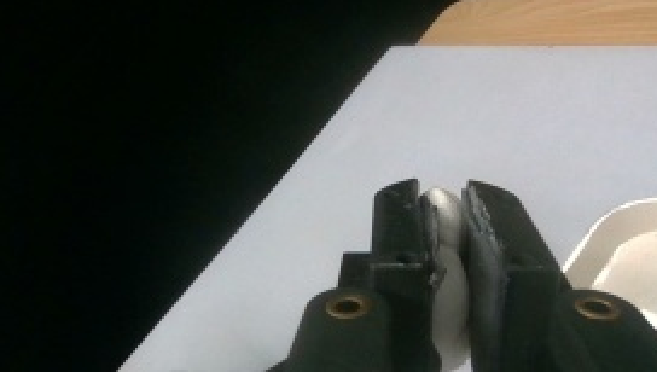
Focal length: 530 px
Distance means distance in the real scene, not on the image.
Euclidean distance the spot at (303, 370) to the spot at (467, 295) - 4.2 cm
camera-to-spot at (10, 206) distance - 84.9 cm
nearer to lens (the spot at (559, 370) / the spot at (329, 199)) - the spot at (559, 370)
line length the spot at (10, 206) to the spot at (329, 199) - 62.6 cm
